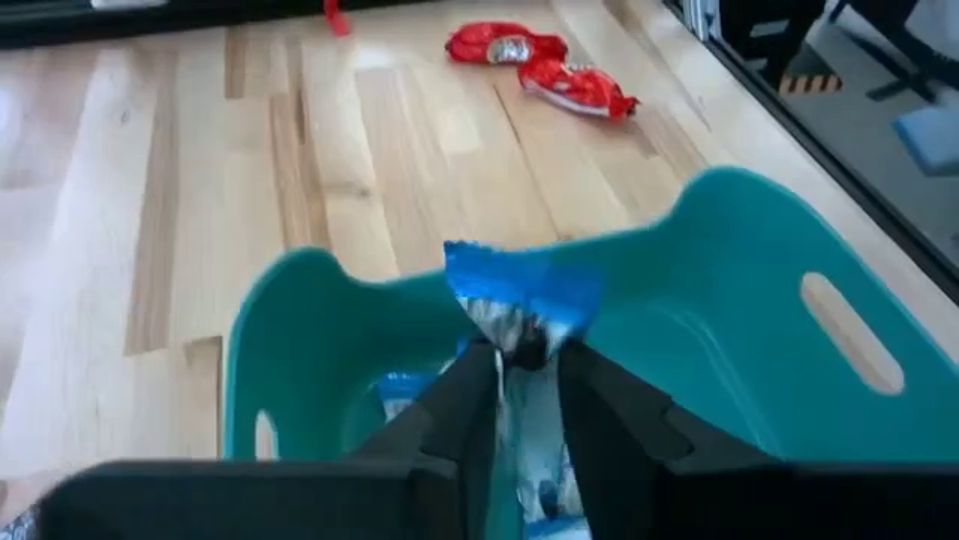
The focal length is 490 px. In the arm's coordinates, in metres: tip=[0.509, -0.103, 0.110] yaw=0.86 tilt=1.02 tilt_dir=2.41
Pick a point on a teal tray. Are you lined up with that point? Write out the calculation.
Teal tray: at (718, 300)
Going straight down, the gripper lands at: (528, 359)
Offset right in the image ~ 0.096 m
Offset up in the image ~ 0.072 m
Image right, in the arm's axes = (cos(yaw), sin(yaw)) = (cos(0.86), sin(0.86)) = (0.652, 0.758)
Image up, in the arm's axes = (-sin(yaw), cos(yaw)) = (-0.758, 0.652)
Move = offset right * image right + offset up * image up = 0.096 * (0.652, 0.758) + 0.072 * (-0.758, 0.652) = (0.008, 0.120) m
Goal = tip + move = (0.509, -0.103) + (0.008, 0.120) = (0.517, 0.017) m
Length of the move = sqrt(0.008**2 + 0.120**2) = 0.120 m
Lined up (within 0.02 m)? 0.120 >= 0.02, so no
